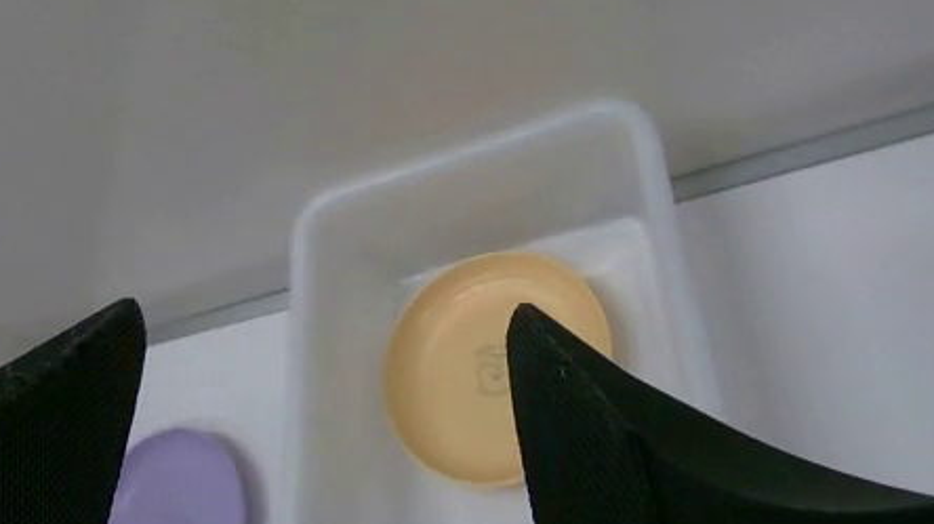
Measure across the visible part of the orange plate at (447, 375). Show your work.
Physical size ≈ 19.7 cm
Opposite edges: (418, 457), (558, 262)
Size in pixels = sqrt((558 - 418)^2 + (457 - 262)^2) = 240 px
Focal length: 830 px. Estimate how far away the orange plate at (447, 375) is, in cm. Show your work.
Depth = focal length * physical size / size in pixels = 830 * 19.7 / 240 = 68.1 cm
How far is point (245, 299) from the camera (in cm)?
89.8
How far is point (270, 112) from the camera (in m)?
0.641
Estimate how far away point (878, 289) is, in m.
0.578
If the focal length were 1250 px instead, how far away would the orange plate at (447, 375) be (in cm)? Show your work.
Depth = focal length * physical size / size in pixels = 1250 * 19.7 / 240 = 102.6 cm
